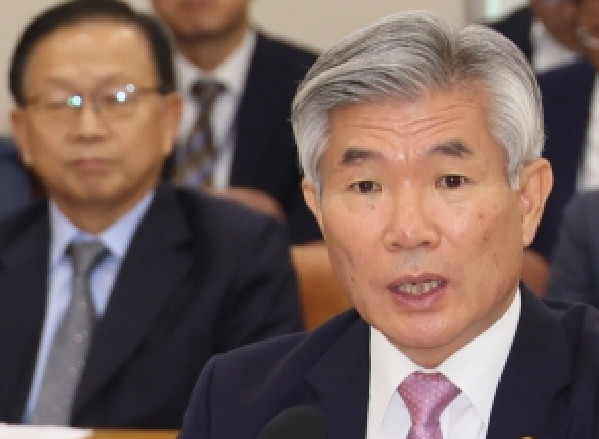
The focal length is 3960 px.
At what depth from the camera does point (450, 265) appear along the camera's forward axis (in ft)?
12.1

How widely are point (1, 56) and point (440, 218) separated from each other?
8178mm

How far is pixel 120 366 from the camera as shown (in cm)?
686

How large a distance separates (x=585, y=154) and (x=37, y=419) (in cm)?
257

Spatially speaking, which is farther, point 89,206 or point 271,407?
point 89,206

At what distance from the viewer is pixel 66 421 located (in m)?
6.97

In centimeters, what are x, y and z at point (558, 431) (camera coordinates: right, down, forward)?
(24, 20, 369)

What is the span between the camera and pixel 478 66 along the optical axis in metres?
3.65

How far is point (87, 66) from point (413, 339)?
385cm

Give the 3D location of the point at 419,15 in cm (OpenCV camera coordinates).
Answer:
(11, -19, 362)

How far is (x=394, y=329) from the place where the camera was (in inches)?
147

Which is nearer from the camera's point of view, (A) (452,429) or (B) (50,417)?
(A) (452,429)

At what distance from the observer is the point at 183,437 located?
155 inches

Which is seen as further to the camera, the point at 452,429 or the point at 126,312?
the point at 126,312

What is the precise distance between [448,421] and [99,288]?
11.3 ft

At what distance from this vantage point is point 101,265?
7251 millimetres

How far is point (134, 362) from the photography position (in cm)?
689

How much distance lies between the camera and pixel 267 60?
10047 millimetres

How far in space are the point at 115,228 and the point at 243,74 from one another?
2.85 m

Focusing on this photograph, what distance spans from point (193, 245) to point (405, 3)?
417 cm

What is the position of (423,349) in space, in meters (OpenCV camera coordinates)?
(0.12, 0.13, 3.83)
